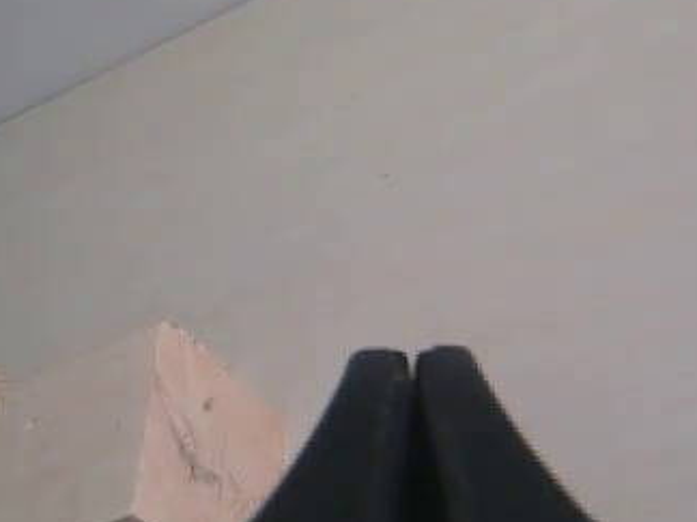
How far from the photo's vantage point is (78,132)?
0.716 meters

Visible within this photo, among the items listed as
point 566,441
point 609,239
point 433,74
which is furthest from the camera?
point 433,74

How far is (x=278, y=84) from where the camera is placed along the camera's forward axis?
2.000 feet

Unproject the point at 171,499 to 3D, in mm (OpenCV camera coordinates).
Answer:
(-59, 78, 370)

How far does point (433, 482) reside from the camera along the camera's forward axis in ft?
0.309

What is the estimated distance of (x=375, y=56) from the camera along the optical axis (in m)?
0.571

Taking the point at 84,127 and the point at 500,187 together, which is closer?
the point at 500,187

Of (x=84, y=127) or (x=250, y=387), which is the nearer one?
(x=250, y=387)

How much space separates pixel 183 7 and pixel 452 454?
0.657 m

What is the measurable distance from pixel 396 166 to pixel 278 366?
0.362 ft

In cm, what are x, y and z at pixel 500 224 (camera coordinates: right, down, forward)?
(6.3, -1.5, 44.1)

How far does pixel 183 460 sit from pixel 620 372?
0.153 metres

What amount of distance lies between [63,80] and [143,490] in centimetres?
48.3

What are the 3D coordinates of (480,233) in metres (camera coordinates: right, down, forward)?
(0.055, -0.012, 0.444)

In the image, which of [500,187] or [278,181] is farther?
[278,181]

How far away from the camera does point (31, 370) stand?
57.1 centimetres

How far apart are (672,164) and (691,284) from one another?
0.194ft

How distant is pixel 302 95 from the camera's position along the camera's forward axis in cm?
58.9

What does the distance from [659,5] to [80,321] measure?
33.4cm

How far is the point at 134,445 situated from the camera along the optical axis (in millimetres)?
367

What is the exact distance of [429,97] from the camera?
52.1cm

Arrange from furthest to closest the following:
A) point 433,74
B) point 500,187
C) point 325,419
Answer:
point 433,74 → point 500,187 → point 325,419

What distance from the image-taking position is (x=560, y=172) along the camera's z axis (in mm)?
438
